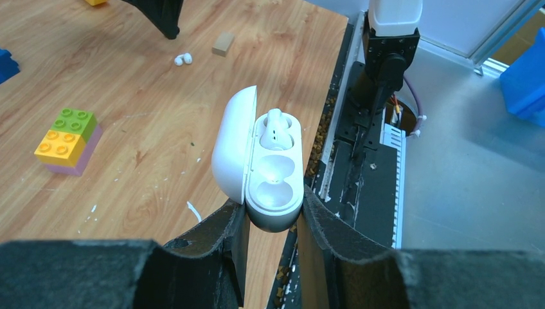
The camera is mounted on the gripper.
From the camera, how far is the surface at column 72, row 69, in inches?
~15.2 inches.
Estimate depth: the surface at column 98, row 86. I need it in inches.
~15.0 inches.
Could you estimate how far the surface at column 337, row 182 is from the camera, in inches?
~15.2 inches.
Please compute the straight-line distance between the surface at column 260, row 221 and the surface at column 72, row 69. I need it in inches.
~16.7 inches.
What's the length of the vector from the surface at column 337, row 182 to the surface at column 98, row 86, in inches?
~14.1 inches.
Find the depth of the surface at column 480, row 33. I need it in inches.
~24.1 inches.
